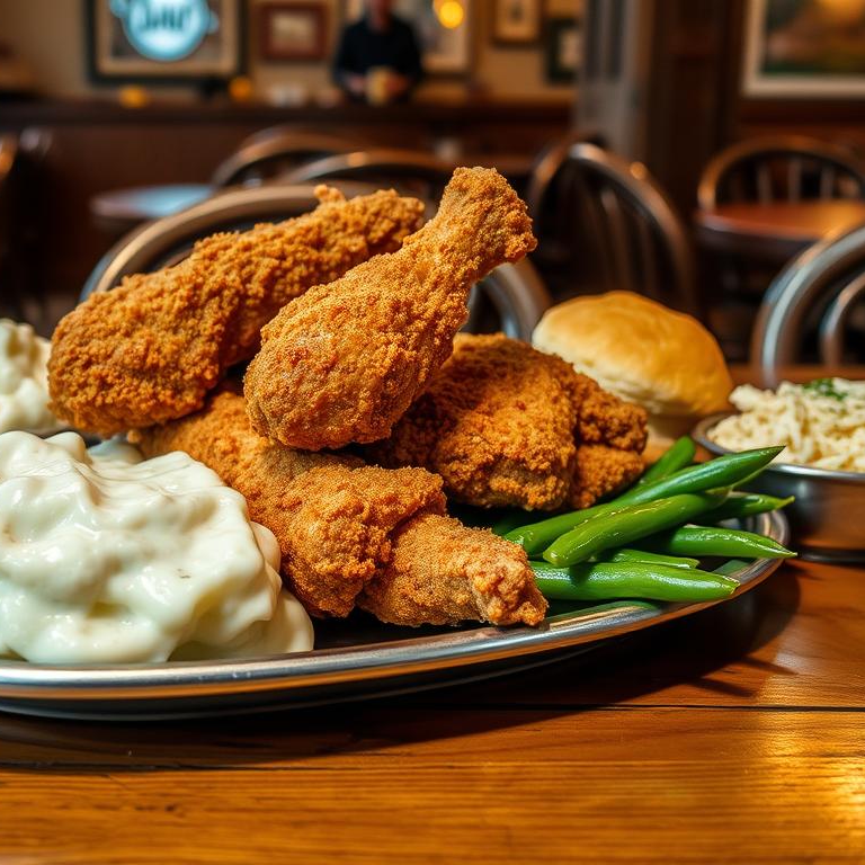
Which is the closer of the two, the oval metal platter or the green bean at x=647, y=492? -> The oval metal platter.
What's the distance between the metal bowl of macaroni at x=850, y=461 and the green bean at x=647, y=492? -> 0.117 m.
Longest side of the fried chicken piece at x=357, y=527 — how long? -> 0.144 m.
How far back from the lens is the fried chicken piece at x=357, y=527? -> 0.515 m.
